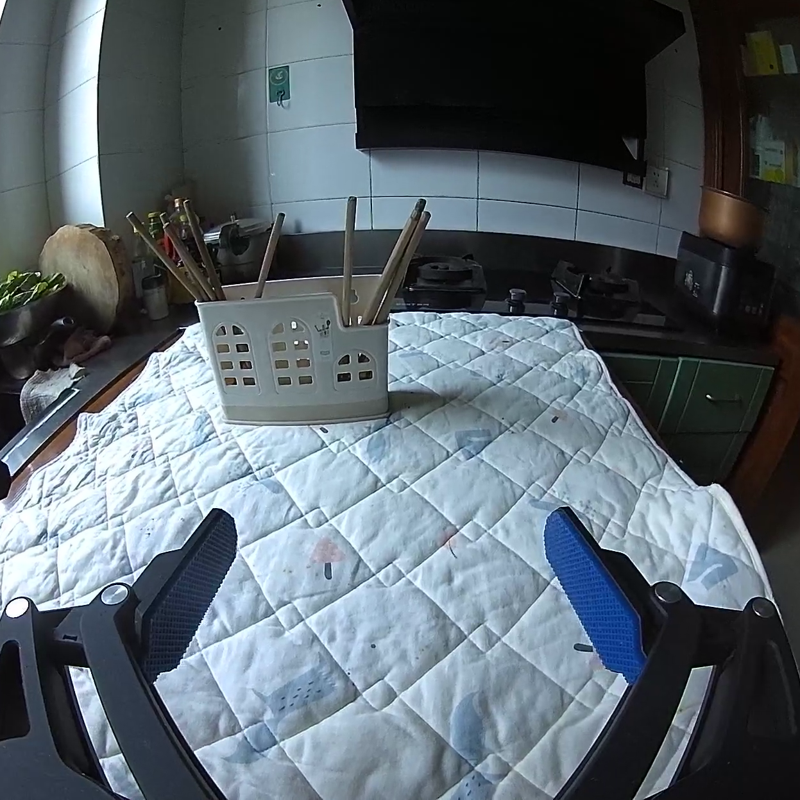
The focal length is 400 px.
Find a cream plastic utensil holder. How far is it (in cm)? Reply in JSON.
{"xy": [287, 361], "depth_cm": 39.1}
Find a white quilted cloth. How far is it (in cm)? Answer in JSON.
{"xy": [429, 671], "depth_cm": 19.6}
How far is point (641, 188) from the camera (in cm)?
97.0
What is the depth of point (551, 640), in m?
0.205
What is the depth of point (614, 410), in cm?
42.2
